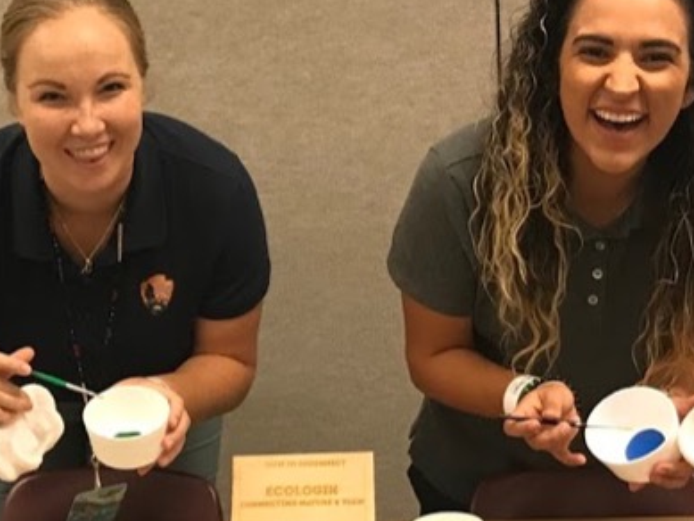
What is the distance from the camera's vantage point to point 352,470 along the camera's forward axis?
1.73m

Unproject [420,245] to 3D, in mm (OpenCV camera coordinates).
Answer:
(109, -22, 1960)

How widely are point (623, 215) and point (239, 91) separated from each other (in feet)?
3.64

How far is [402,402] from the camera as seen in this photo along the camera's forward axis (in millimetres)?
2898

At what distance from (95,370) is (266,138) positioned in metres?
0.91

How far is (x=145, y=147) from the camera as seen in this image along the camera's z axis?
201 centimetres

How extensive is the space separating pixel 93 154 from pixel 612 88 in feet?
2.33

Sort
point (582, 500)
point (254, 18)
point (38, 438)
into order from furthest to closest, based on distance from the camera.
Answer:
1. point (254, 18)
2. point (582, 500)
3. point (38, 438)

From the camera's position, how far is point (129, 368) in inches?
80.6

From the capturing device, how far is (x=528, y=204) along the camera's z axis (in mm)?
1866

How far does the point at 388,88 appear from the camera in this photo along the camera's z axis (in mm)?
2790

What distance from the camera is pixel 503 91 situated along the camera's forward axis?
195 centimetres

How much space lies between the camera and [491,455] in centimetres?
208

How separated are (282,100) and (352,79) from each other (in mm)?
155

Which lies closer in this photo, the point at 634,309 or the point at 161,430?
the point at 161,430

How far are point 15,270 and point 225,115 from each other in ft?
3.05

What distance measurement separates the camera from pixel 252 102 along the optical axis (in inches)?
111

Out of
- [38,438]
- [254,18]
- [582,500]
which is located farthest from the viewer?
[254,18]

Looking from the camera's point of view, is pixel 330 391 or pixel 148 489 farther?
pixel 330 391

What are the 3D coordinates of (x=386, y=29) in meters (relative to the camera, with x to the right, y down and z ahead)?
(0.08, -0.48, 2.77)

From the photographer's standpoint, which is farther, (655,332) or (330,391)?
(330,391)

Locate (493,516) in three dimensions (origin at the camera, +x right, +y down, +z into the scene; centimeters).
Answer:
(22, 38, 192)

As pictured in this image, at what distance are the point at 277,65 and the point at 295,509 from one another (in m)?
1.31
